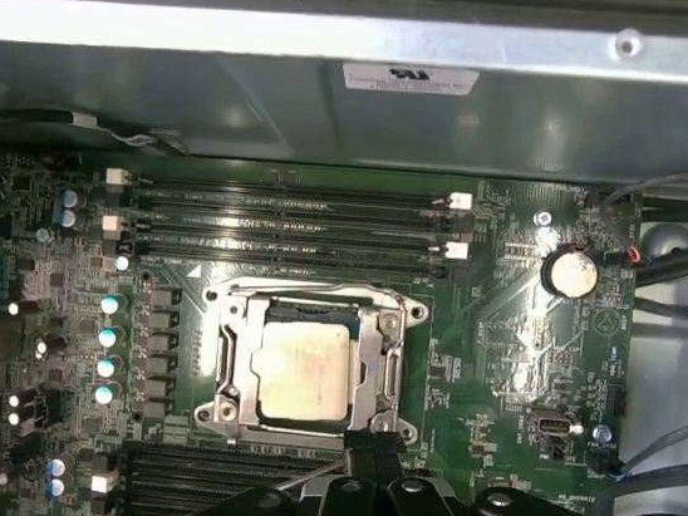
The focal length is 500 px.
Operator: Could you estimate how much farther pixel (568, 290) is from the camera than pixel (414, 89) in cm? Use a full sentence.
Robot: Seen from the camera, pixel (568, 290) lies further off than pixel (414, 89) by about 9.6 centimetres.
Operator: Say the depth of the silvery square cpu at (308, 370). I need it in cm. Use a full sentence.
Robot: The estimated depth of the silvery square cpu at (308, 370) from the camera is 22.2 centimetres.
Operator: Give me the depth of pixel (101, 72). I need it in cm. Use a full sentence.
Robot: The camera depth at pixel (101, 72) is 13.7 centimetres.
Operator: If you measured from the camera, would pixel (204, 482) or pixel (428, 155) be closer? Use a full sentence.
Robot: Of pixel (204, 482) and pixel (428, 155), the shallower in depth is pixel (428, 155).
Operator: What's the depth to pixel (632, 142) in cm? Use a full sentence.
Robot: By my estimate, pixel (632, 142) is 15.6 centimetres from the camera.
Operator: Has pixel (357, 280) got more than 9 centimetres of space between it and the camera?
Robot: yes
